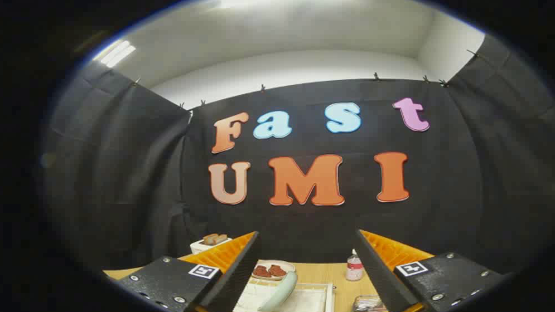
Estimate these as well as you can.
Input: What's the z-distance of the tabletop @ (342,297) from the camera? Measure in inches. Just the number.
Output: 15.3
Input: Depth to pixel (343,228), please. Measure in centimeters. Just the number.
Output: 72.7
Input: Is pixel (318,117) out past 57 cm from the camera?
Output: yes
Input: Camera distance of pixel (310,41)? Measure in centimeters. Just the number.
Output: 150.7
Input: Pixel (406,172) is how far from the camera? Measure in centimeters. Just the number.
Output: 69.8
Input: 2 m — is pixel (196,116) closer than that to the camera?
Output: yes
